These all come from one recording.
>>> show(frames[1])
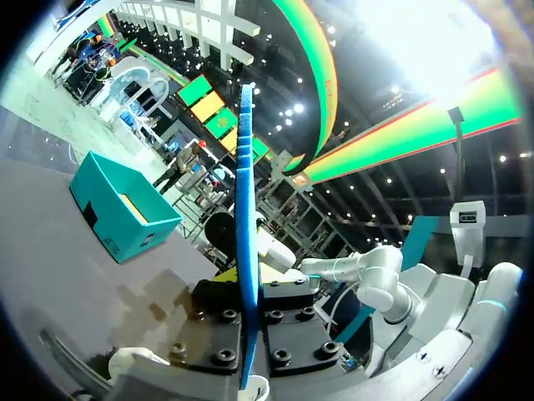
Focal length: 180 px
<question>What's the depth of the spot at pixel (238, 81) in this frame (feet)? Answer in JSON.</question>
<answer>{"answer_ft": 18}</answer>
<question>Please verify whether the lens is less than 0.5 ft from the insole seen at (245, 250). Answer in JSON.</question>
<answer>{"answer": true}</answer>
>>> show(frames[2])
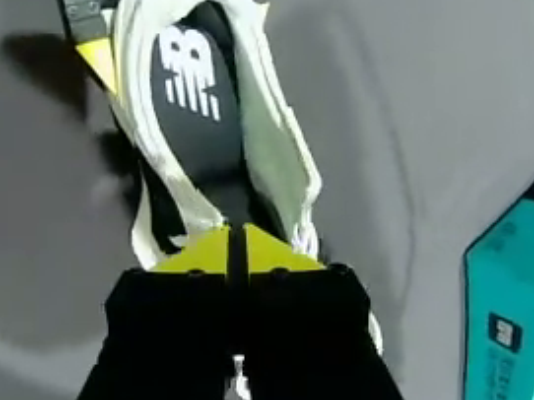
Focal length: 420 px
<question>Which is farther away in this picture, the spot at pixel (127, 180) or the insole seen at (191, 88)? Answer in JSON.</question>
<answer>{"answer": "spot at pixel (127, 180)"}</answer>
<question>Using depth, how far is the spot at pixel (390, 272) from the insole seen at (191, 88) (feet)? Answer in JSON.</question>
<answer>{"answer_ft": 1}</answer>
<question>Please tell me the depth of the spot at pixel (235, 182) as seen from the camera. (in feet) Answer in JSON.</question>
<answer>{"answer_ft": 1}</answer>
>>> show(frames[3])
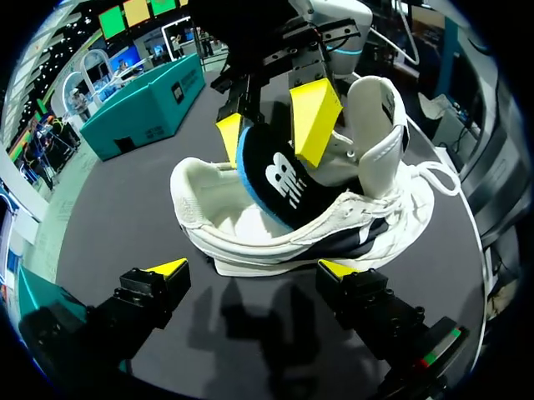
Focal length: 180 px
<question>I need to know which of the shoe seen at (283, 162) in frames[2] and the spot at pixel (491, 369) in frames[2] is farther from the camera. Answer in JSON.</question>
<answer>{"answer": "spot at pixel (491, 369) in frames[2]"}</answer>
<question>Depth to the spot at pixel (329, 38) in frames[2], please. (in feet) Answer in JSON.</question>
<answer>{"answer_ft": 1}</answer>
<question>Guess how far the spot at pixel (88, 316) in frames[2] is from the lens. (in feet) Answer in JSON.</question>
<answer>{"answer_ft": 1}</answer>
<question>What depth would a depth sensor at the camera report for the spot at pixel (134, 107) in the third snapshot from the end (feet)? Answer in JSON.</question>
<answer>{"answer_ft": 14}</answer>
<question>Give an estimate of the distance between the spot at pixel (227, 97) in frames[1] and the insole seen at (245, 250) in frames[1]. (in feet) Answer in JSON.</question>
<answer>{"answer_ft": 25}</answer>
